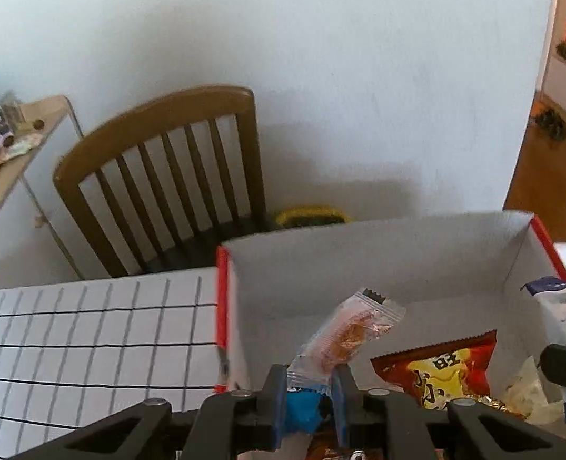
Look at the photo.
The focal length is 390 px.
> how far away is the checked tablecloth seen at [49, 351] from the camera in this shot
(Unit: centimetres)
38.3 cm.
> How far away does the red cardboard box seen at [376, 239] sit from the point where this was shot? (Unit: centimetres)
32.5 cm.
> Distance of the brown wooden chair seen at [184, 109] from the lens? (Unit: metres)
0.790 m.
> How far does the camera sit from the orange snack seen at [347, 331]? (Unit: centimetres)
16.1 cm.
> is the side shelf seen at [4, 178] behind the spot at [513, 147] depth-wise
Nope.
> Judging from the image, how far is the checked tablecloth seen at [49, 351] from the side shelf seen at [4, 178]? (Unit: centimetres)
48.3 cm.
